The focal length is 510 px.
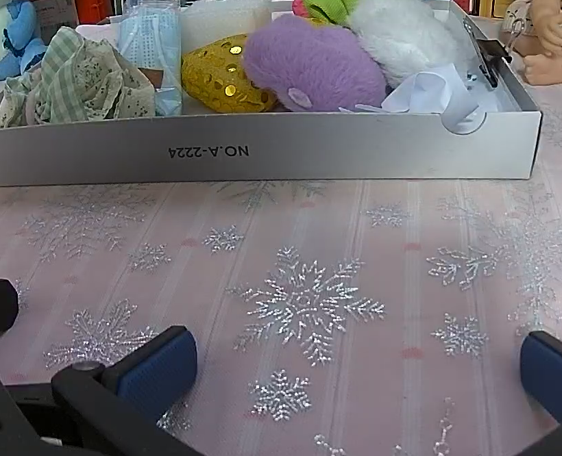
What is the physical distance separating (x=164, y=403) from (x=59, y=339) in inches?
2.61

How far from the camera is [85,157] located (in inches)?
9.25

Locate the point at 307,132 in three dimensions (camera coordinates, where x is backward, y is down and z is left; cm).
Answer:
(-21.4, -4.0, -1.1)

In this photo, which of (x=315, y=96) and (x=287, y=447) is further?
(x=315, y=96)

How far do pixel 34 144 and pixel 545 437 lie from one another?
246 millimetres

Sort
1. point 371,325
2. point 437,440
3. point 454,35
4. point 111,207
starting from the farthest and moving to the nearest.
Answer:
1. point 454,35
2. point 111,207
3. point 371,325
4. point 437,440

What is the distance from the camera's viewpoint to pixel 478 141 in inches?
8.13

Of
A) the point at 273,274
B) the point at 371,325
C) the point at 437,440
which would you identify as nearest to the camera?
the point at 437,440

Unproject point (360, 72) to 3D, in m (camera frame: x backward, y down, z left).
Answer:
(-0.248, -0.078, -0.039)

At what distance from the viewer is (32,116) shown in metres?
0.252

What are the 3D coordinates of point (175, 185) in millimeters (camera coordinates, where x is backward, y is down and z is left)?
(-237, -19, 50)

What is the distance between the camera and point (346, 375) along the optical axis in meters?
0.150

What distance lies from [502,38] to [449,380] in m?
0.330

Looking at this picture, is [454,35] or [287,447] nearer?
[287,447]

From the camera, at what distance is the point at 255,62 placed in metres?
0.254

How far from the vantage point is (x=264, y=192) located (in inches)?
8.88

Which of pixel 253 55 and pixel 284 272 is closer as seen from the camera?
pixel 284 272

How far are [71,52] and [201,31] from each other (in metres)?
0.097

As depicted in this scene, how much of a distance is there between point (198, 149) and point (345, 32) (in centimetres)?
11.0

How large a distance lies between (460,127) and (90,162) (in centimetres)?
17.2

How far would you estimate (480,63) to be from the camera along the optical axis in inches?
10.25

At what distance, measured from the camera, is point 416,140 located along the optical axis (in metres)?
0.209

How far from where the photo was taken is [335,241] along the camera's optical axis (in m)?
0.197
